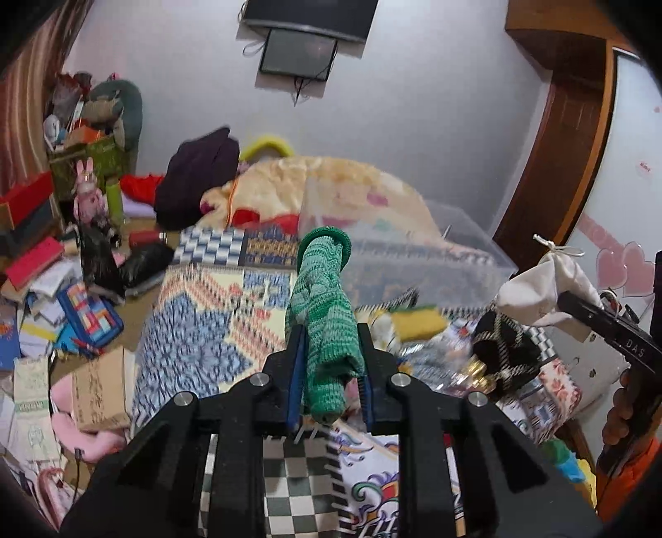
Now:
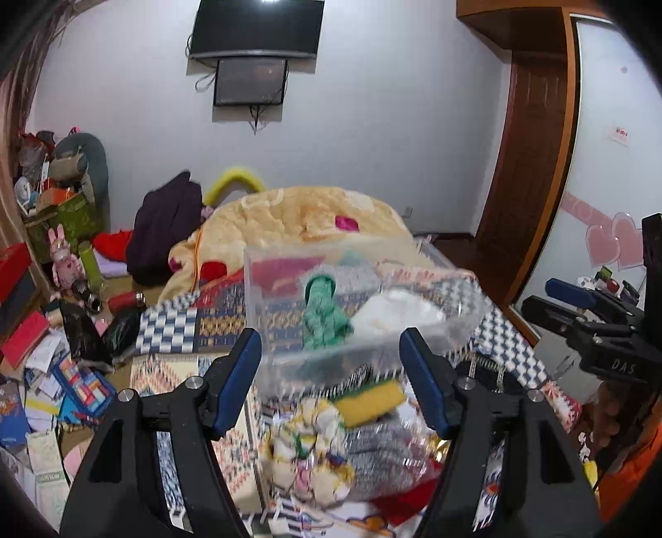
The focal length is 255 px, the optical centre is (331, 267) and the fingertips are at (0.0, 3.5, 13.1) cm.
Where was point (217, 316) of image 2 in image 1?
[265, 239]
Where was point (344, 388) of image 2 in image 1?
[393, 305]
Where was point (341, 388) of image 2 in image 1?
[391, 305]
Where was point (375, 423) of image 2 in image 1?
[422, 342]
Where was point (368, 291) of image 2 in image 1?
[405, 246]
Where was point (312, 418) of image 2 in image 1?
[368, 324]
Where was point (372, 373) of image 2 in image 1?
[417, 299]
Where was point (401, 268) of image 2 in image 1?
[430, 239]
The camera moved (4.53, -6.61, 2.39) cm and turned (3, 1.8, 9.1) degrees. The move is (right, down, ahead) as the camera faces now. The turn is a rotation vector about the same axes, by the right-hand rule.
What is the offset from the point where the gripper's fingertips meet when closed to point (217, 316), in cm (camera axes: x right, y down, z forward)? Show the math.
In image 1: (265, 239)
Lens distortion: too large to triangulate
Depth by eye ≈ 29.6 cm
Right of the camera ≈ -14.6 cm
Down from the camera ≈ 6.3 cm
From the fingertips = (right, down, depth) - fingertips = (-14.6, 6.3, 29.6) - (0.0, 3.5, 13.1) = (-14.6, 2.8, 16.5) cm
Would closing now pinch that exact spot? no
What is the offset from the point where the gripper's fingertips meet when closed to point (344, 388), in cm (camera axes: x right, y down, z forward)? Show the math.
In image 1: (393, 305)
Lens distortion: too large to triangulate
Depth by eye ≈ 19.5 cm
Right of the camera ≈ 1.1 cm
Down from the camera ≈ 10.1 cm
From the fingertips = (right, down, depth) - fingertips = (1.1, 10.1, 19.5) - (0.0, 3.5, 13.1) = (1.1, 6.6, 6.4) cm
Would closing now pinch that exact spot? no
